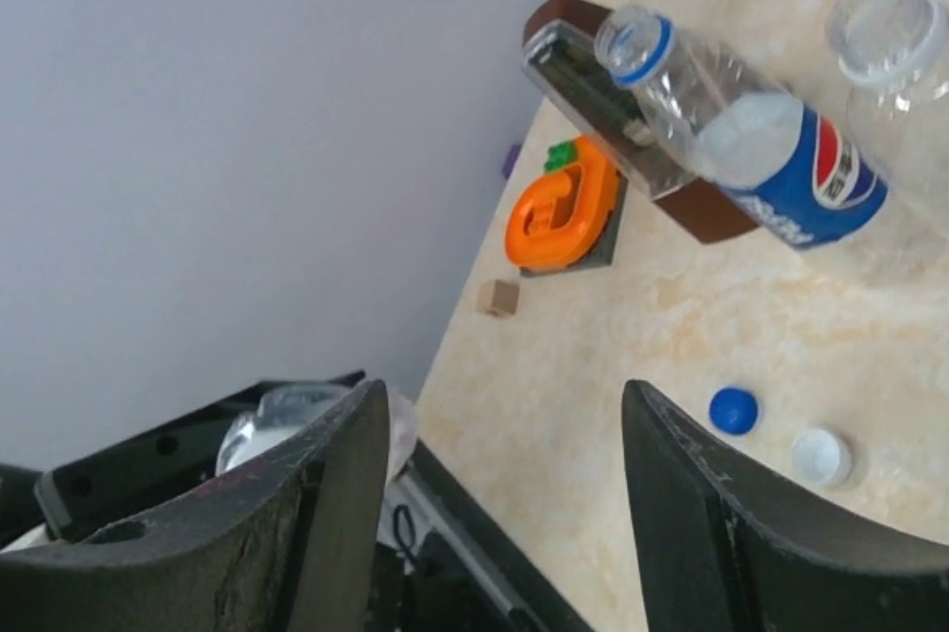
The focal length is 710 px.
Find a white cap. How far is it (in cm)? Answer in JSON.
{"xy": [824, 460], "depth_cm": 38.7}
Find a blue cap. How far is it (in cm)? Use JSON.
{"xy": [733, 410], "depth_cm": 44.1}
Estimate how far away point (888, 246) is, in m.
0.38
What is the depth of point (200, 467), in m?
0.28
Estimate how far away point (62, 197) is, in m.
0.66
